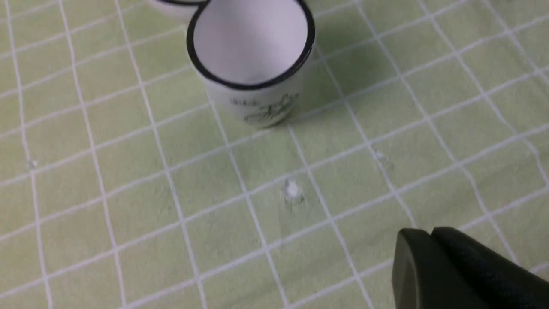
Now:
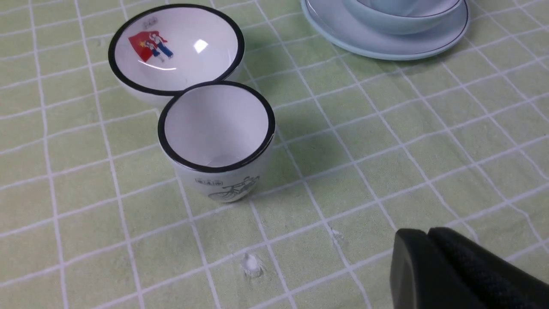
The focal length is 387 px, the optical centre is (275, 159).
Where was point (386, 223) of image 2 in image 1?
[435, 143]
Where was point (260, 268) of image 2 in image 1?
[301, 195]
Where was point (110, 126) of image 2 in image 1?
[137, 49]
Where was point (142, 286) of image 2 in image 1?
[184, 215]
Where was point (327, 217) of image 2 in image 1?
[370, 139]
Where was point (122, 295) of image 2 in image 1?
[167, 222]
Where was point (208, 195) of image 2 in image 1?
[244, 118]
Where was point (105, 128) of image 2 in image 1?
[133, 51]
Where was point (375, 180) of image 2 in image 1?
[424, 95]
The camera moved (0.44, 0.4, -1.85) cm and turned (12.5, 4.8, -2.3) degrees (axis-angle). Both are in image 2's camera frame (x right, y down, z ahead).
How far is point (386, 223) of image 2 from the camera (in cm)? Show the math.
Match in image 1: (435, 143)
Lens distortion: small
With the camera's turn undone = (435, 143) rotated by (-12.5, -4.8, 2.3) degrees = (399, 233)
Shift in x = 399 - 386 = 13 px
Pixels from centre = 399 - 275 = 124 px
Depth = (focal length * move right - pixels from centre * move ahead) / shift = (387 * 0.44 - 124 * (-1.85)) / 13 = (170.28 - (-229.4)) / 13 = 399.68 / 13 = 30.7 cm
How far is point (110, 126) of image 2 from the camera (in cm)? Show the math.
Match in image 1: (137, 49)
Lens distortion: small
With the camera's turn undone = (137, 49) rotated by (-12.5, -4.8, 2.3) degrees = (108, 128)
Shift in x = 108 - 110 = -2 px, too small to triangulate
Depth by eye: about 34.3 cm
